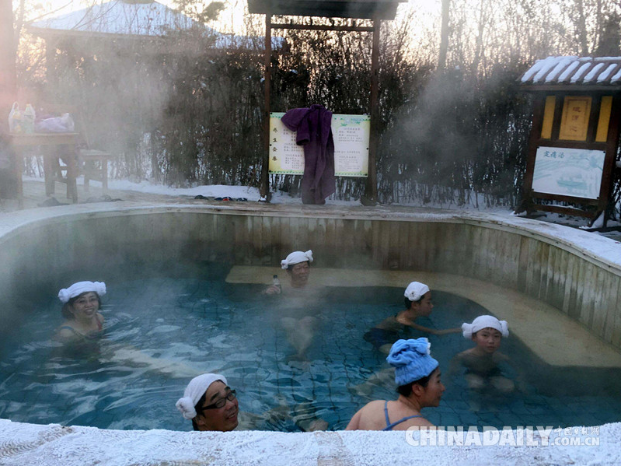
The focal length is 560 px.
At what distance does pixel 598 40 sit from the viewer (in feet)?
31.1

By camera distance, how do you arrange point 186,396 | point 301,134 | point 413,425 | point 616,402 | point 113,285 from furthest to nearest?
point 301,134 → point 113,285 → point 616,402 → point 186,396 → point 413,425

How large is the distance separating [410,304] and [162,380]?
90.8 inches

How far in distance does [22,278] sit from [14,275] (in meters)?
0.21

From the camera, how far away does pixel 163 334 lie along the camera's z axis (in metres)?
5.50

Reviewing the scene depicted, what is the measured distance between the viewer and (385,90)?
8.90m

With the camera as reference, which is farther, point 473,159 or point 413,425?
point 473,159

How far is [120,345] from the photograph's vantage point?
204 inches

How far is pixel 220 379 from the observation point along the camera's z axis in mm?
3134

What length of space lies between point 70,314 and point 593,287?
466cm

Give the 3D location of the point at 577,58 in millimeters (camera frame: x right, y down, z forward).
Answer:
(3377, -2200, 7053)

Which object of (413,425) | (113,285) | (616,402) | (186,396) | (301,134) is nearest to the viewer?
(413,425)

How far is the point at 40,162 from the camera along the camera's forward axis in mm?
11543

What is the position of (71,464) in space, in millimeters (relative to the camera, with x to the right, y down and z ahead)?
(-789, 763, 1845)

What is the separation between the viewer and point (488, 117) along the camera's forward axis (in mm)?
8689

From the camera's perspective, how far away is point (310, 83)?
29.3ft

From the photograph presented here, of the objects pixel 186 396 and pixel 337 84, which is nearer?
pixel 186 396

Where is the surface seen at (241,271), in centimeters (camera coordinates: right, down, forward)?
(-89, 50, 714)

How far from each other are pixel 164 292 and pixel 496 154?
5.45 metres

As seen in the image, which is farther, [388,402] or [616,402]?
[616,402]

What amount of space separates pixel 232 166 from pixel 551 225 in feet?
17.2

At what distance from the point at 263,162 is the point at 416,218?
2.59 meters

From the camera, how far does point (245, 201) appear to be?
8.41 m
